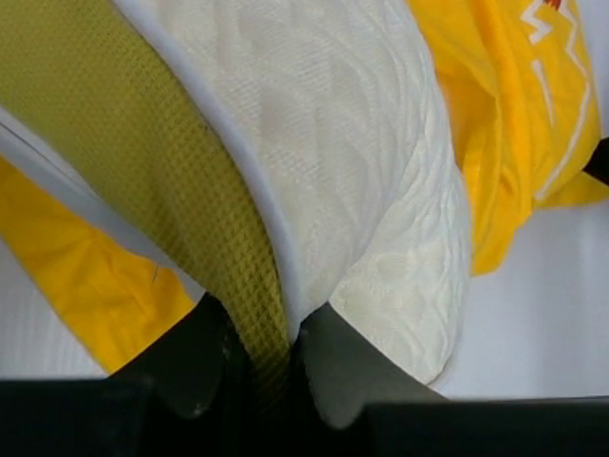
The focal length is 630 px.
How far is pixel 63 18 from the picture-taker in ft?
0.34

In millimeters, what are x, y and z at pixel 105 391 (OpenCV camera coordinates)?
(-12, 10, 37)

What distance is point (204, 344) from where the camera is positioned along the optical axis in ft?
0.31

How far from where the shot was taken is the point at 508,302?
53.6 cm

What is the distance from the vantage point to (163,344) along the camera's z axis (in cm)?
9.5

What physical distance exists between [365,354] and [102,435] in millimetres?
61

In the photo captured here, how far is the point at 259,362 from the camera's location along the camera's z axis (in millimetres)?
103

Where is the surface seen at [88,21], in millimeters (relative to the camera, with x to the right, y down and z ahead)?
(-38, -36, 105)

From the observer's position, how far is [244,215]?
0.333 ft

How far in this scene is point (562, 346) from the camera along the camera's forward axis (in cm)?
56.7

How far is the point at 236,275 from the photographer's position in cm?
10.1

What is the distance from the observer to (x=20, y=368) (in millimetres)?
345

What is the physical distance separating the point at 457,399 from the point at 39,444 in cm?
2.2

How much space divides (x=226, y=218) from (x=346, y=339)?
0.088 ft

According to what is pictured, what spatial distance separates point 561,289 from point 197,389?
547 mm

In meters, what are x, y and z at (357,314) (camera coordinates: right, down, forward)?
(0.013, 0.022, 0.165)
